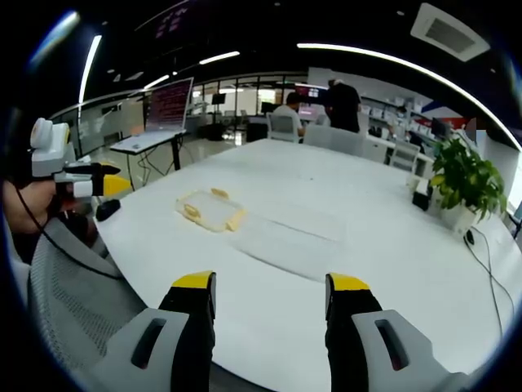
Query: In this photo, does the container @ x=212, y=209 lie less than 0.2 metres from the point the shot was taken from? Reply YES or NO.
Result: NO
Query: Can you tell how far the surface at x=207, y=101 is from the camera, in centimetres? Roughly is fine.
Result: 489
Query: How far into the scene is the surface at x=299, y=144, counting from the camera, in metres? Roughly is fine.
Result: 1.13
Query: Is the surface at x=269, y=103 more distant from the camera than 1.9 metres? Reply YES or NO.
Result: YES
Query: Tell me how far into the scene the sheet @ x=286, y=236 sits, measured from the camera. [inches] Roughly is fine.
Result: 14
